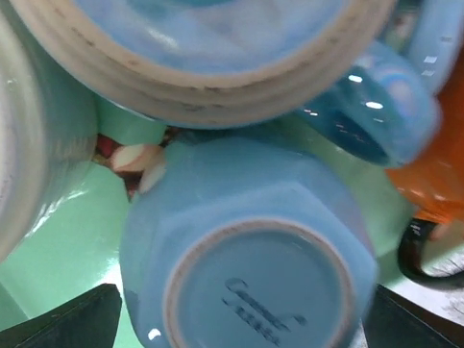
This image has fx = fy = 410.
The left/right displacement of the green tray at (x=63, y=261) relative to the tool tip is 8.9 cm to the left.
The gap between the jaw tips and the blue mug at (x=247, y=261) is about 5.4 cm.
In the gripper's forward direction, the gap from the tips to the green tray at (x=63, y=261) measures 4.0 cm.
